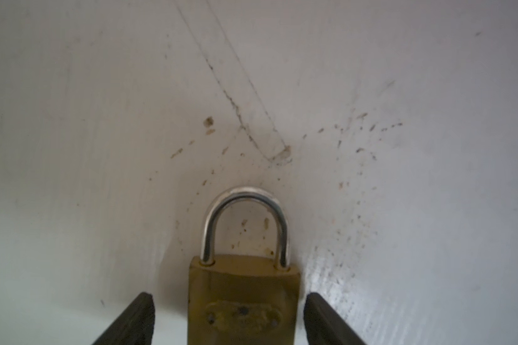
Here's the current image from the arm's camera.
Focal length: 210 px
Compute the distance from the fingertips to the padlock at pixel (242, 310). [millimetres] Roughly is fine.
9
